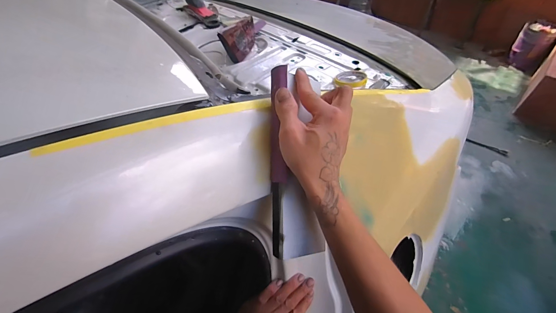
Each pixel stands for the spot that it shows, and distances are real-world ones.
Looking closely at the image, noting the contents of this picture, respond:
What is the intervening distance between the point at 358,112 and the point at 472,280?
149.8 centimetres

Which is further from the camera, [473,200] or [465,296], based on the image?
[473,200]

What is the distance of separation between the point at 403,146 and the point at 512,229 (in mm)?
1560

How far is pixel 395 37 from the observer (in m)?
0.984

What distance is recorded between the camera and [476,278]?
1.428 metres

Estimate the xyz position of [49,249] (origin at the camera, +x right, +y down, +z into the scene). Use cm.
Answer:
(-25.0, 10.2, 28.8)

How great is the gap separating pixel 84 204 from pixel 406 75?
81.4cm

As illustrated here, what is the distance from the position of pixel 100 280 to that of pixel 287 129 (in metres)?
0.240

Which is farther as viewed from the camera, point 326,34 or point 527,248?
point 527,248

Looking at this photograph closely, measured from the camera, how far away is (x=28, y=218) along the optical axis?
258 millimetres

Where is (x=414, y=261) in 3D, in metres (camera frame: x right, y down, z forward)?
(0.325, 0.249, 0.626)

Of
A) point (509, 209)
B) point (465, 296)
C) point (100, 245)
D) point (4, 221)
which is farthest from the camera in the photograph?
point (509, 209)

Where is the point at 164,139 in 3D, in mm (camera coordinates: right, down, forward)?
(-148, -22, 345)

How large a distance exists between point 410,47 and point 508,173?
143.2 centimetres

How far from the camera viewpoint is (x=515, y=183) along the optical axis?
5.520 feet

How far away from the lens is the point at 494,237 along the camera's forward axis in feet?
5.127

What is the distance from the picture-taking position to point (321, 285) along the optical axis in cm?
46.4

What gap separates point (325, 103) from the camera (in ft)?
0.959

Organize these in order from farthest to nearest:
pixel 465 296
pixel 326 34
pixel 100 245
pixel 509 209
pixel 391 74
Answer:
pixel 509 209
pixel 465 296
pixel 326 34
pixel 391 74
pixel 100 245

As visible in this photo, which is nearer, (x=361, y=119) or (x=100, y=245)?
(x=100, y=245)

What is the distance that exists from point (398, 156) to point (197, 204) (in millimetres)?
397

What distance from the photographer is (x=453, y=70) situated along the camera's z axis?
865mm

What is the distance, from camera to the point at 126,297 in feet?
2.610
